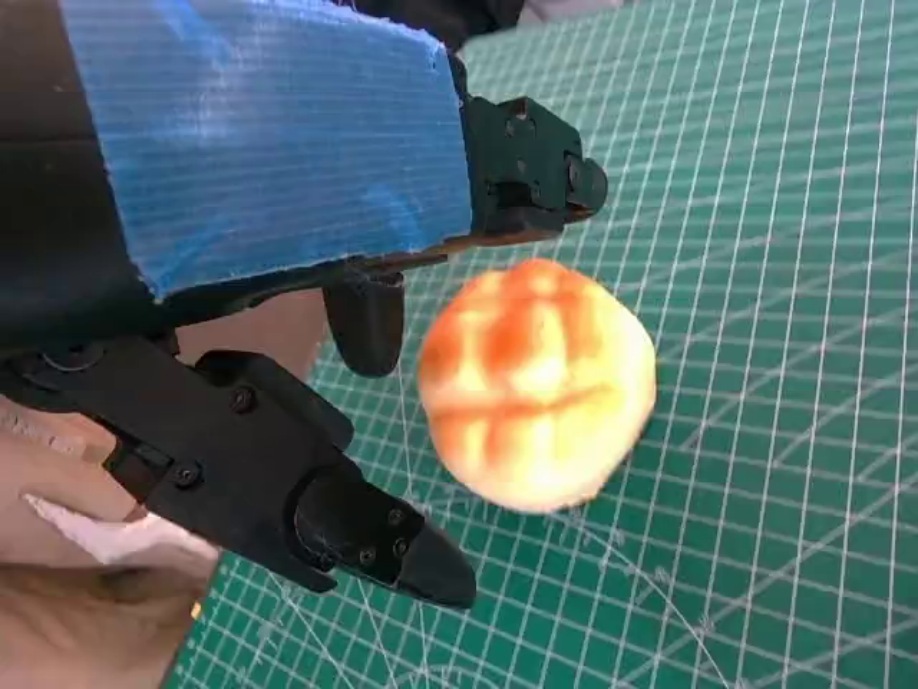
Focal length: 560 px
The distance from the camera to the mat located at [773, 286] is 7.2 inches.
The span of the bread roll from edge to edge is 2.8 inches.
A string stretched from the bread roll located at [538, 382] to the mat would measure 3.6 inches.
